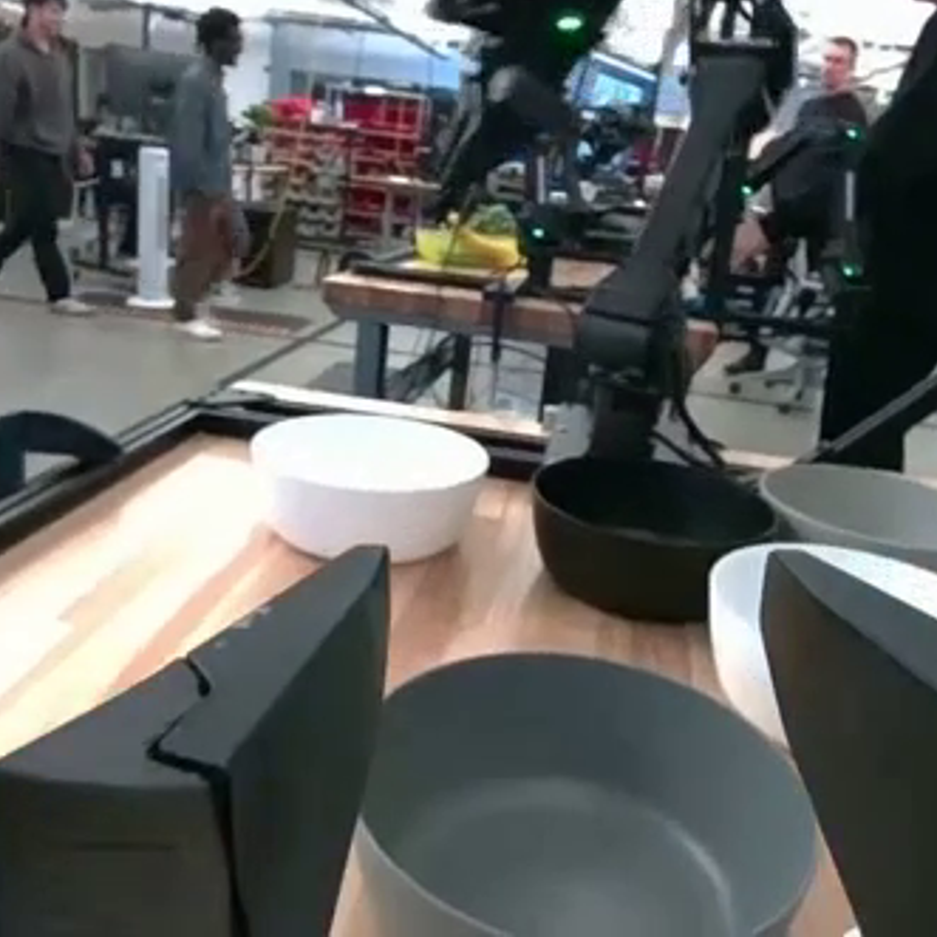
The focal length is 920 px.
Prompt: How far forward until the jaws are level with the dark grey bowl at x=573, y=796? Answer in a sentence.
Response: Counting only the direction the gripper points, the dark grey bowl at x=573, y=796 is ahead of the jaw tips by 219 mm.

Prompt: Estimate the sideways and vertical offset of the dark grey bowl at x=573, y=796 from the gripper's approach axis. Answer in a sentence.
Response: In gripper coordinates, pointing the fingers straight at the dark grey bowl at x=573, y=796 calls for a shift of 16 mm to the right and 224 mm down.

